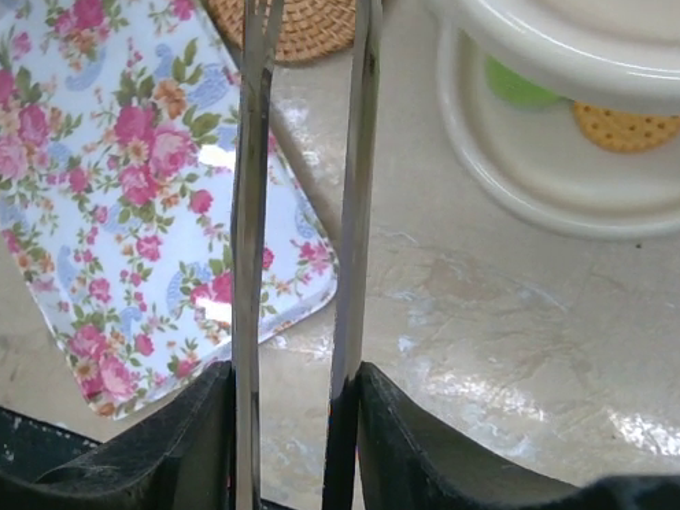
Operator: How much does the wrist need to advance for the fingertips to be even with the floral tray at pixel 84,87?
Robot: 10.0 in ahead.
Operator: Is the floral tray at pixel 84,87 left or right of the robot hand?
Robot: Looks like left.
